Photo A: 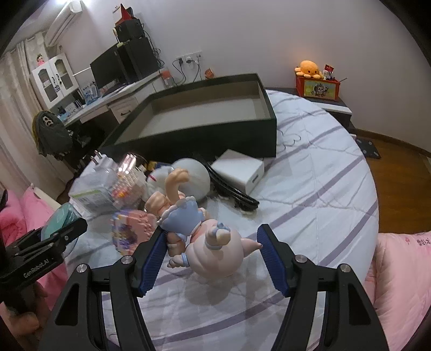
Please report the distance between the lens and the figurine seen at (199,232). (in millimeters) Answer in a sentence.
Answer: From the viewpoint of this photo, the figurine seen at (199,232) is 100 mm away.
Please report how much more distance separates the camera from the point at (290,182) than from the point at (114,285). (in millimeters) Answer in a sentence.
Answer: Relative to the camera, the point at (290,182) is deeper than the point at (114,285) by 120 mm.
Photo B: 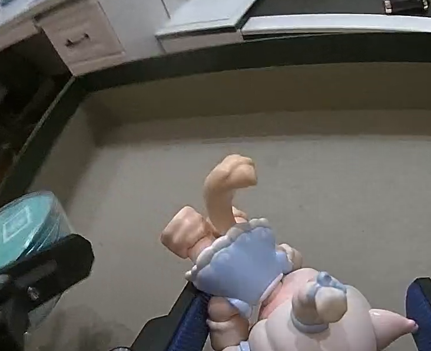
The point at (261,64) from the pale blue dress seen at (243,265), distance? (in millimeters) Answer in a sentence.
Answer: The Euclidean distance from the point at (261,64) to the pale blue dress seen at (243,265) measures 142 mm.
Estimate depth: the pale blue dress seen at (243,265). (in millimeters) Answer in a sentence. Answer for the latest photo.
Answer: The pale blue dress seen at (243,265) is at a depth of 101 mm.
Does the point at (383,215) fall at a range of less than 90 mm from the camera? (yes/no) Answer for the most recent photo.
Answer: No
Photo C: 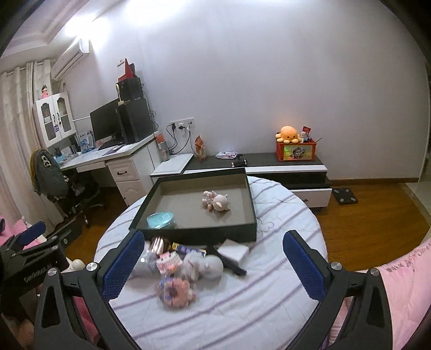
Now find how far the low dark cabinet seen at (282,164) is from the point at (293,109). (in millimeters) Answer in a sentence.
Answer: The low dark cabinet seen at (282,164) lies at a distance from the point at (293,109) of about 518 mm.
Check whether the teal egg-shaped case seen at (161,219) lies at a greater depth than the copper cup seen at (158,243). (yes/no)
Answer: Yes
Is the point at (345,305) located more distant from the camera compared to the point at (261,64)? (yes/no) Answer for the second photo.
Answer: No
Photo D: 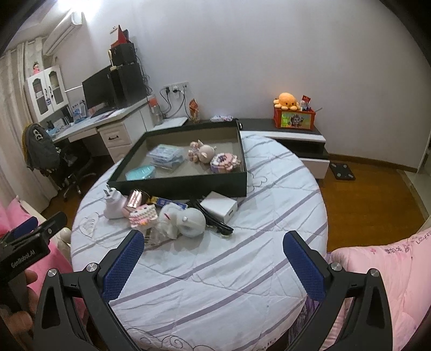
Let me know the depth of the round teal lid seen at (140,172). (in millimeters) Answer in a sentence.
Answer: The round teal lid seen at (140,172) is at a depth of 338 mm.
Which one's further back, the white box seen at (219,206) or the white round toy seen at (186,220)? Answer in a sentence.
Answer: For the white box seen at (219,206) versus the white round toy seen at (186,220), the deeper object is the white box.
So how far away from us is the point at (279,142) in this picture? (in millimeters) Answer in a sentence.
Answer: From the lens, the point at (279,142) is about 1125 mm away.
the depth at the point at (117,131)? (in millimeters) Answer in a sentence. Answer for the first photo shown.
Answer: The point at (117,131) lies at roughly 277 mm from the camera.
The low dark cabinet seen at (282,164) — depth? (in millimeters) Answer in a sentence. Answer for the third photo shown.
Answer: The estimated depth of the low dark cabinet seen at (282,164) from the camera is 1238 mm.
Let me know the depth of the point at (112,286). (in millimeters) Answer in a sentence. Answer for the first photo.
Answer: As far as I can tell, the point at (112,286) is 51 mm from the camera.
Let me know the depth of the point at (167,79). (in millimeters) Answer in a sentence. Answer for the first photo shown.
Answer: The point at (167,79) appears at a camera distance of 1184 mm.
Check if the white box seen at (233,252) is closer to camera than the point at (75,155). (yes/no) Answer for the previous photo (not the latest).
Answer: Yes
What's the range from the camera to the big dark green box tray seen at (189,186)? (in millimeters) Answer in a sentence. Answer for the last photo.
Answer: The distance from the camera to the big dark green box tray seen at (189,186) is 287 mm.
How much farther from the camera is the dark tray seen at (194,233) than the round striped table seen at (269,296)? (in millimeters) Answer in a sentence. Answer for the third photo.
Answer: The depth offset of the dark tray seen at (194,233) relative to the round striped table seen at (269,296) is 105 mm.
